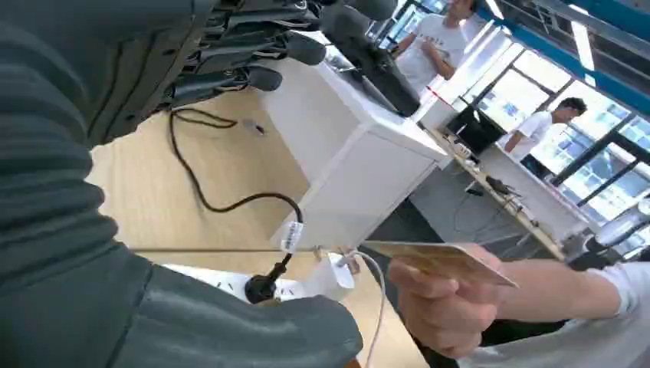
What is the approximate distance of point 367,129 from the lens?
16.98 inches
